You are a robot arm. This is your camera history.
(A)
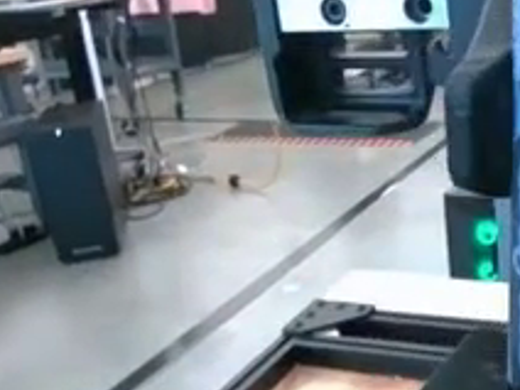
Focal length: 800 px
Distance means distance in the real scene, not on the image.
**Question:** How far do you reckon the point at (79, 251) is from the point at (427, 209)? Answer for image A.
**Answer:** Roughly 1.52 m

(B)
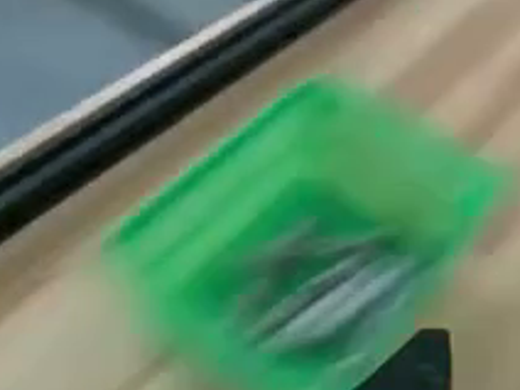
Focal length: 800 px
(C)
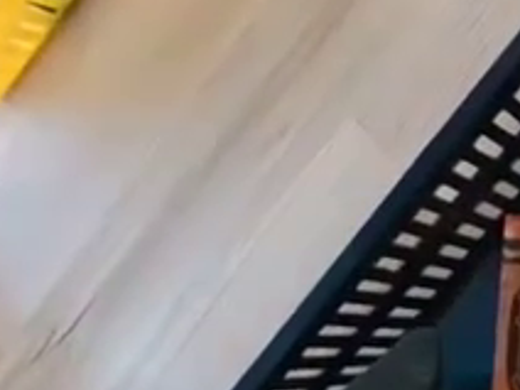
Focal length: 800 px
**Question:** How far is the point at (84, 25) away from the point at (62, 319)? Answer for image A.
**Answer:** Roughly 2.06 m

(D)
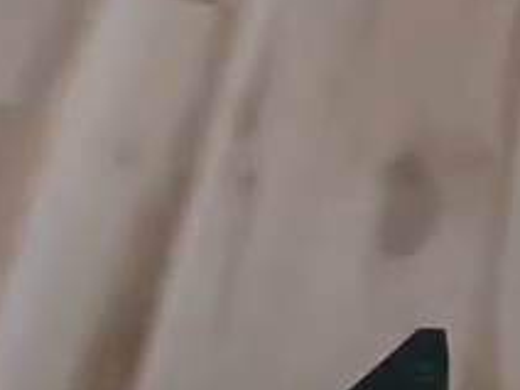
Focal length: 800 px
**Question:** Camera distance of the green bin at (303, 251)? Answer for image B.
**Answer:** Roughly 0.38 m

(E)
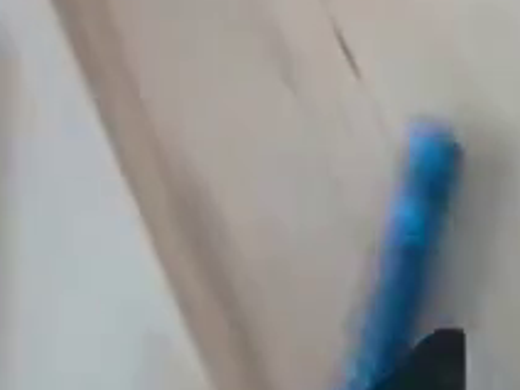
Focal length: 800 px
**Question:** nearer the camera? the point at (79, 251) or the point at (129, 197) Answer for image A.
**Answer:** The point at (79, 251)

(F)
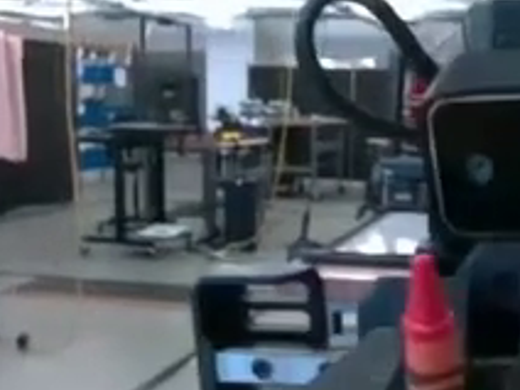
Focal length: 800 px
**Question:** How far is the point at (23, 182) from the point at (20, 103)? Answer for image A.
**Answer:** Roughly 0.36 m

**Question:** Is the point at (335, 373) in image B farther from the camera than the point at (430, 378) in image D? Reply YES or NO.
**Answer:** YES

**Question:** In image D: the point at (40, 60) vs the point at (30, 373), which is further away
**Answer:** The point at (40, 60)

